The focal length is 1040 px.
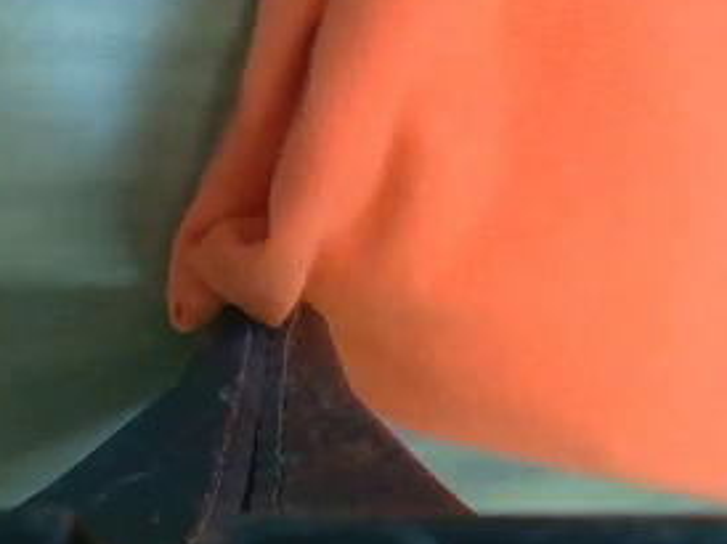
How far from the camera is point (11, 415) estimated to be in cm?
13.9

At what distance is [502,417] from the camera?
0.546ft

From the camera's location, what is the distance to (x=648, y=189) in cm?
16.4

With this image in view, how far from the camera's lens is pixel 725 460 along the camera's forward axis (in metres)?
0.21

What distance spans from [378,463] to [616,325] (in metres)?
0.09

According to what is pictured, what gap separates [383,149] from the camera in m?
0.14

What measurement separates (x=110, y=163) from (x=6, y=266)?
0.02 meters

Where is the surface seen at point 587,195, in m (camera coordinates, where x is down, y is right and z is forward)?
(-0.012, 0.034, 0.157)

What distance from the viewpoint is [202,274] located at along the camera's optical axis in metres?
0.14

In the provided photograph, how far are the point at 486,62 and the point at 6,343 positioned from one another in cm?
7.4

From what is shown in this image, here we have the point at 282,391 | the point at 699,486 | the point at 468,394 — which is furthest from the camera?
the point at 699,486

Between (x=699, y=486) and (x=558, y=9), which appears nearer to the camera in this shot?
(x=558, y=9)

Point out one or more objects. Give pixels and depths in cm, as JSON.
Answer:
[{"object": "cloth", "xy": [707, 11], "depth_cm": 15.7}]

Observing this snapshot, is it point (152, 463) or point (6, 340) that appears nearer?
point (152, 463)

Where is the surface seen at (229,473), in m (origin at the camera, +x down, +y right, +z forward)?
(0.017, -0.011, 0.087)

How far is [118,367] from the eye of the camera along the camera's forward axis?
0.14 m

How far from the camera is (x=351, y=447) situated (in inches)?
3.64

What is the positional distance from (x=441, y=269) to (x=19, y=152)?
5.9 cm
